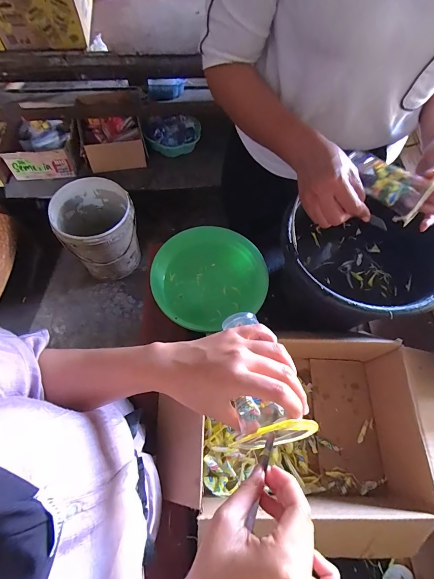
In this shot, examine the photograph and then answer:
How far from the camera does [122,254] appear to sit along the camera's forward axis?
1264mm

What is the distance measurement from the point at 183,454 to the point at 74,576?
0.239 m

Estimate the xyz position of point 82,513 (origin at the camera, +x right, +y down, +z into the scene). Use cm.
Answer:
(-9.9, 16.5, 21.8)

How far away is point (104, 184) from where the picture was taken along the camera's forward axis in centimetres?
121.1

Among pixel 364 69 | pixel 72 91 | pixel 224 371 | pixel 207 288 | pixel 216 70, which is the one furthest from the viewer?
pixel 72 91

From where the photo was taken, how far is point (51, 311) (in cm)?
136.1

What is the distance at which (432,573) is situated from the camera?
481mm

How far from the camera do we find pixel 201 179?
1.348 m

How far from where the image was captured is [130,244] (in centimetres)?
129.8

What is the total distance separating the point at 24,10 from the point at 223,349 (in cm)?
113.3

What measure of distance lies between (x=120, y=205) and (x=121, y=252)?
0.206m

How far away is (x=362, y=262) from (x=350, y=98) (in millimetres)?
274

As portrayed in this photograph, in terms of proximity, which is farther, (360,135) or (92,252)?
(92,252)

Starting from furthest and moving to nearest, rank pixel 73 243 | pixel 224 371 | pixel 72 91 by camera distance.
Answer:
pixel 72 91 > pixel 73 243 > pixel 224 371

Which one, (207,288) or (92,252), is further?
(92,252)

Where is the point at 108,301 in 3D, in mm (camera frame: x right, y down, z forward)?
(-506, 58, 1378)

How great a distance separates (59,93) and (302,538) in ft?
7.036

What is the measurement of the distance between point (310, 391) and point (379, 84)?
1.699ft

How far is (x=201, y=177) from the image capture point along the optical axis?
1.341 meters

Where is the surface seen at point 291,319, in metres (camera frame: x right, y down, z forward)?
(0.169, 0.067, 0.669)

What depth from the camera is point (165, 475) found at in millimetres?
441

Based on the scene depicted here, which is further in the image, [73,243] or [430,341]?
[73,243]

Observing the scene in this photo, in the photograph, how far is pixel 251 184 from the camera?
1361 millimetres
